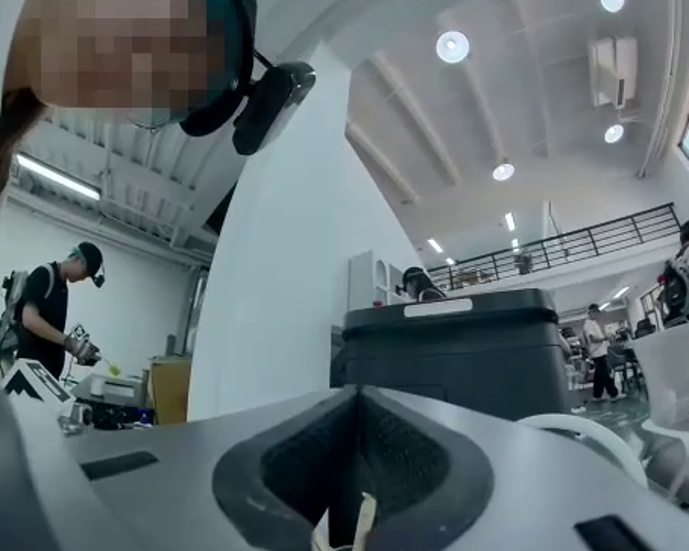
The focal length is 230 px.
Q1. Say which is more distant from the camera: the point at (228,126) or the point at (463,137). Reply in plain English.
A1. The point at (463,137) is the farther one.

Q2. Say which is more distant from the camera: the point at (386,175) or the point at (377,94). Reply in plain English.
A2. The point at (386,175) is the farther one.

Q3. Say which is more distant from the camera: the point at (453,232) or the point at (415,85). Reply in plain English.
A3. The point at (453,232) is the farther one.

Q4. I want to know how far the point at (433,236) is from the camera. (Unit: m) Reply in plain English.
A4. Looks like 5.77 m.

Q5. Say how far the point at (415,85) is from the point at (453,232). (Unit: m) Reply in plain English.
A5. ~3.53 m

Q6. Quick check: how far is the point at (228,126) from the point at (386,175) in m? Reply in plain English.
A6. About 4.34 m.

